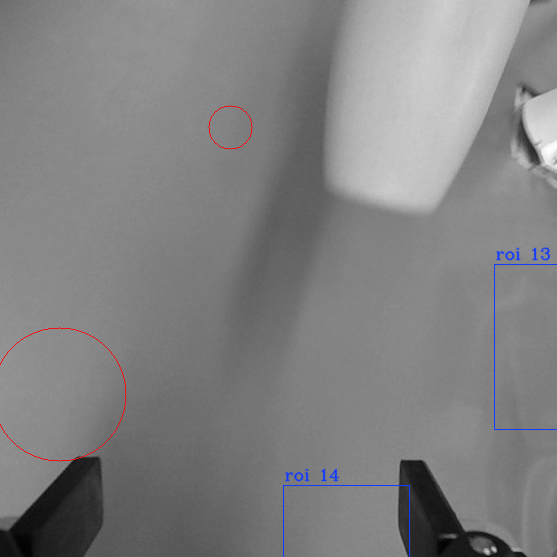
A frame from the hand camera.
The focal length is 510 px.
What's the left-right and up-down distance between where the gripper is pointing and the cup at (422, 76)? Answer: Right 5.6 cm, up 12.8 cm
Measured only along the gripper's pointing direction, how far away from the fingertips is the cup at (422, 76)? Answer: 1.3 cm
